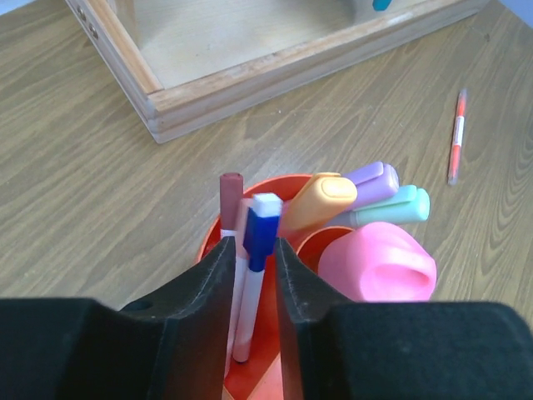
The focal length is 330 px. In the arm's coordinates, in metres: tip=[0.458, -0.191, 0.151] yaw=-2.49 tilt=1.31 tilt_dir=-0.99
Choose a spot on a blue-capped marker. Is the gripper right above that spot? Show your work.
Blue-capped marker: pixel (260, 230)
Spot straight below the gripper: (247, 254)
Gap right in the image ≈ 0.004 m
Gap up in the image ≈ 0.010 m
Image right, in the arm's axes = (cos(yaw), sin(yaw)) = (cos(-2.49), sin(-2.49)) = (-0.795, -0.606)
Image up, in the arm's axes = (-sin(yaw), cos(yaw)) = (0.606, -0.795)
Move = gap right × image right + gap up × image up = 0.004 × (-0.795, -0.606) + 0.010 × (0.606, -0.795) = (0.003, -0.010) m
New position = tip + move = (0.458, -0.191) + (0.003, -0.010) = (0.461, -0.201) m
Distance to move = √(0.003² + (-0.010)²) = 0.010 m
Lined up (within 0.02 m)? 0.010 < 0.02, so yes
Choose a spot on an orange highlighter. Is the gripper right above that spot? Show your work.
Orange highlighter: pixel (321, 200)
Spot straight below the gripper: (247, 254)
Gap right in the image ≈ 0.028 m
Gap up in the image ≈ 0.020 m
Image right, in the arm's axes = (cos(yaw), sin(yaw)) = (cos(-2.49), sin(-2.49)) = (-0.795, -0.606)
Image up, in the arm's axes = (-sin(yaw), cos(yaw)) = (0.606, -0.795)
Move = gap right × image right + gap up × image up = 0.028 × (-0.795, -0.606) + 0.020 × (0.606, -0.795) = (-0.010, -0.033) m
New position = tip + move = (0.458, -0.191) + (-0.010, -0.033) = (0.448, -0.224) m
Distance to move = √((-0.010)² + (-0.033)²) = 0.034 m
Lined up (within 0.02 m)? 0.034 ≥ 0.02, so no
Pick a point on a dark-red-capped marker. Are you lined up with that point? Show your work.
Dark-red-capped marker: pixel (231, 187)
Spot straight below the gripper: (247, 254)
Gap right in the image ≈ -0.010 m
Gap up in the image ≈ 0.034 m
Image right, in the arm's axes = (cos(yaw), sin(yaw)) = (cos(-2.49), sin(-2.49)) = (-0.795, -0.606)
Image up, in the arm's axes = (-sin(yaw), cos(yaw)) = (0.606, -0.795)
Move = gap right × image right + gap up × image up = -0.010 × (-0.795, -0.606) + 0.034 × (0.606, -0.795) = (0.029, -0.021) m
New position = tip + move = (0.458, -0.191) + (0.029, -0.021) = (0.487, -0.212) m
Distance to move = √(0.029² + (-0.021)²) = 0.036 m
Lined up (within 0.02 m)? 0.036 ≥ 0.02, so no
